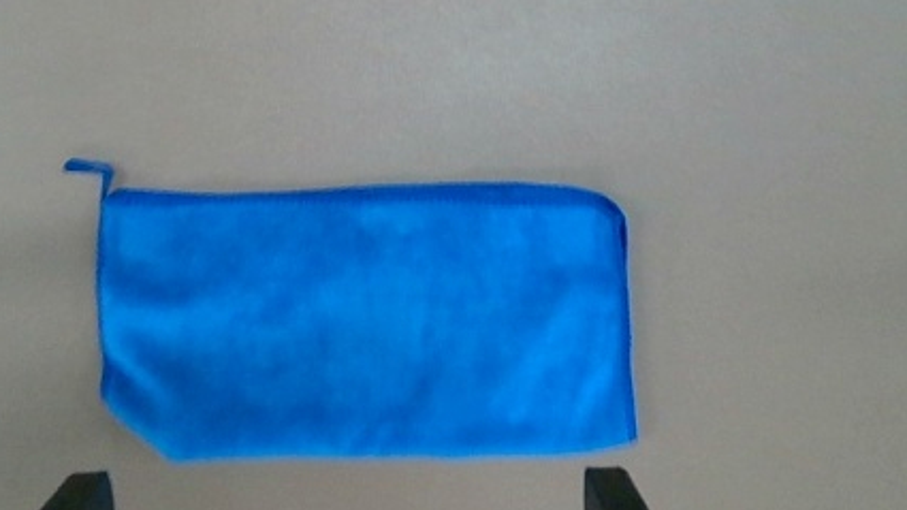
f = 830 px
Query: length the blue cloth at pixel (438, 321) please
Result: About 28.5 centimeters
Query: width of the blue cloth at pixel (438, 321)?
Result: About 14.6 centimeters
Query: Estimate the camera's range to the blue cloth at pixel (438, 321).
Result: About 44.5 centimeters
